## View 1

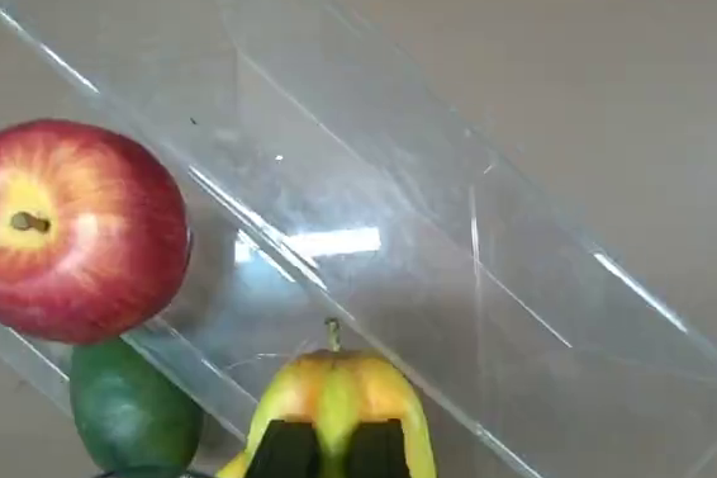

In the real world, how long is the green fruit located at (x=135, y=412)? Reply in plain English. My estimate is 7.8 cm.
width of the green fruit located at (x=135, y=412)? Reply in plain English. It measures about 5.2 cm.
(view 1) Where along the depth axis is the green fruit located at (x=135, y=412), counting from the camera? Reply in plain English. It's 23.4 cm away.
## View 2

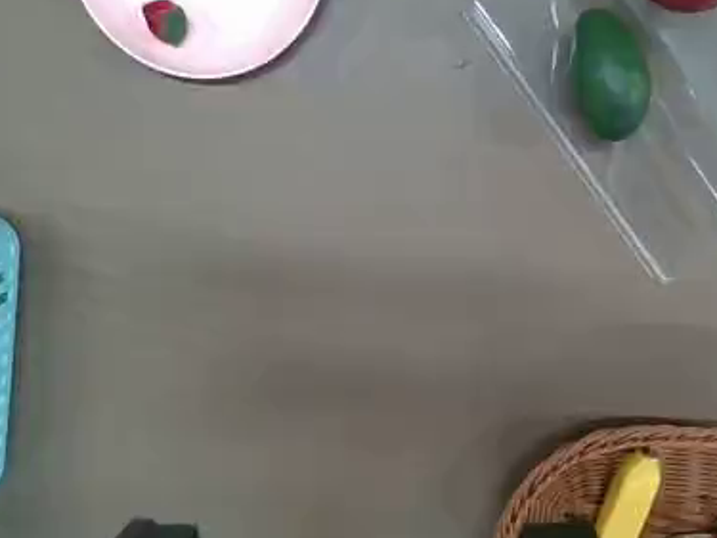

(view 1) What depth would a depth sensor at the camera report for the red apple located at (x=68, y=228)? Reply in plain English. About 15.4 cm from the camera.
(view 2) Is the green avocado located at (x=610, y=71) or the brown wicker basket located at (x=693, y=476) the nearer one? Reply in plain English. It looks like the green avocado is nearer.
